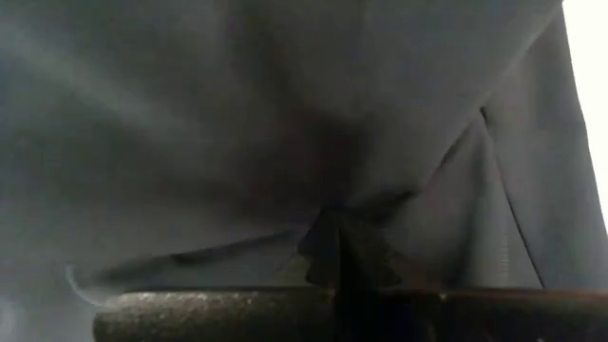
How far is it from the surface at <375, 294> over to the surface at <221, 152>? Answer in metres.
~0.081m
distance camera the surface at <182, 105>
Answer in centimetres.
~11.5cm
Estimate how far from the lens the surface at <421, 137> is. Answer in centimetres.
~11.8cm
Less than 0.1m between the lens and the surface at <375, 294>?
yes
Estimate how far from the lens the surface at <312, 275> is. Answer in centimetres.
~6.2cm
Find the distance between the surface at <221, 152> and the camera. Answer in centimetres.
~11.9cm
